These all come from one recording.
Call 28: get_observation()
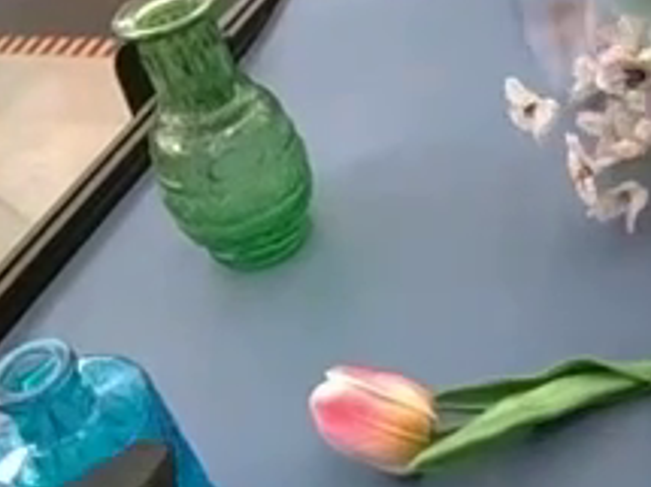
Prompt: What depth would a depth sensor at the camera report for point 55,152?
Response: 2491 millimetres

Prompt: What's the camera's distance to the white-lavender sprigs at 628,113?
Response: 434 millimetres

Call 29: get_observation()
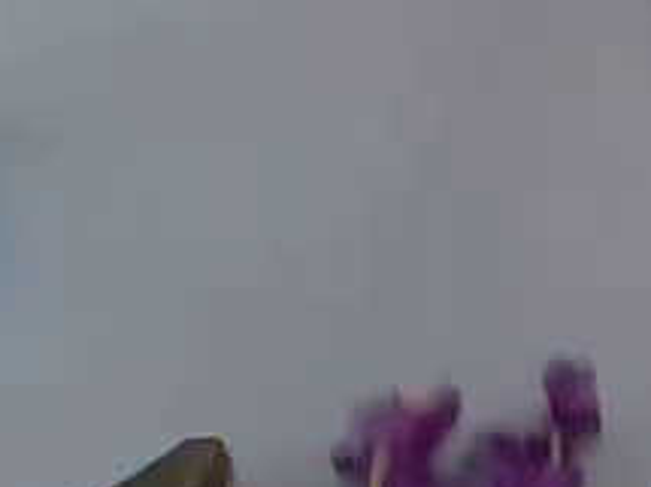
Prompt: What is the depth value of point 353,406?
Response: 286 millimetres

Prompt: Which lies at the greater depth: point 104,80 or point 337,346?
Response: point 104,80

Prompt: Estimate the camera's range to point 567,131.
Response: 327 millimetres

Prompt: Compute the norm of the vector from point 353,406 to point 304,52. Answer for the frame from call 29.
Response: 132 millimetres

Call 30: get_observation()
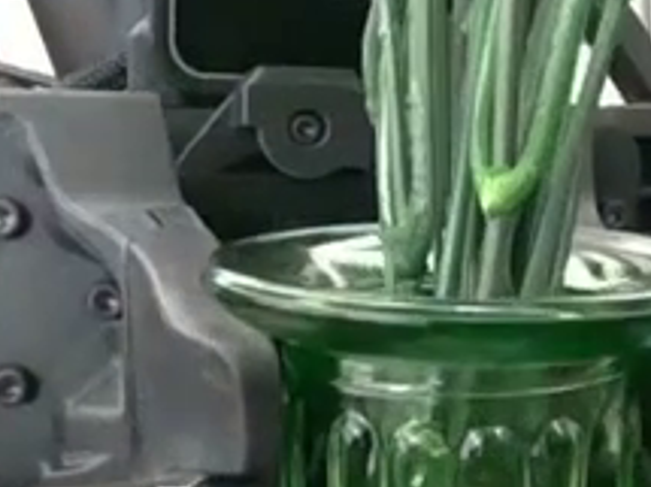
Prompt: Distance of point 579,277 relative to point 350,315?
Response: 25 millimetres

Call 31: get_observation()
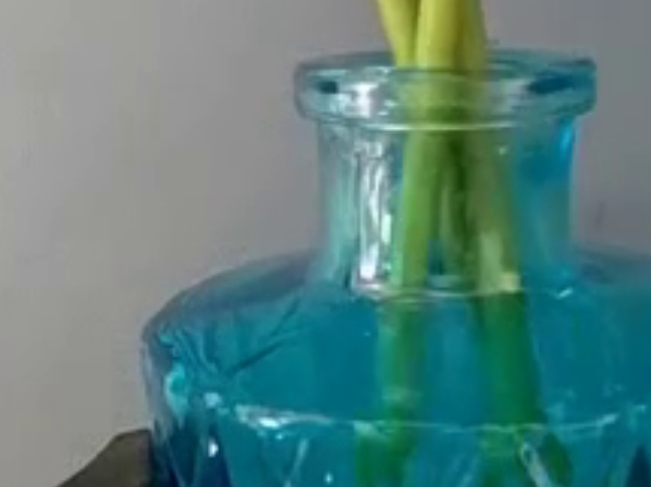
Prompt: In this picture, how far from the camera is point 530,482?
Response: 79 millimetres

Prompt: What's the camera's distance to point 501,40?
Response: 140 millimetres

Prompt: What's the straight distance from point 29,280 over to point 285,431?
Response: 85 millimetres

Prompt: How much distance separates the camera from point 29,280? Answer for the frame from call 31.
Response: 155 millimetres

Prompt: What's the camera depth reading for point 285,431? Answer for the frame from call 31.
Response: 82 millimetres

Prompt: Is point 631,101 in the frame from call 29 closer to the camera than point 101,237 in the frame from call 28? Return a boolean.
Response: true

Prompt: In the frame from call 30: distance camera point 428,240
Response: 93 millimetres

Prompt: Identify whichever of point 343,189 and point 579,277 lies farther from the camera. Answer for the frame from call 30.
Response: point 343,189

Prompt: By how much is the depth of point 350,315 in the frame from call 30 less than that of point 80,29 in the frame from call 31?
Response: 67 millimetres

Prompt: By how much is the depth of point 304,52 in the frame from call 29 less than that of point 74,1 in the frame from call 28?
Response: 2861 millimetres

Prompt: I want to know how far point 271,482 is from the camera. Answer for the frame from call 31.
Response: 84 millimetres

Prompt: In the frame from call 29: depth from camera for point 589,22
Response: 348 millimetres

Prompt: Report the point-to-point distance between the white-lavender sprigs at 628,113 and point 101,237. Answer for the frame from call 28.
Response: 292 millimetres

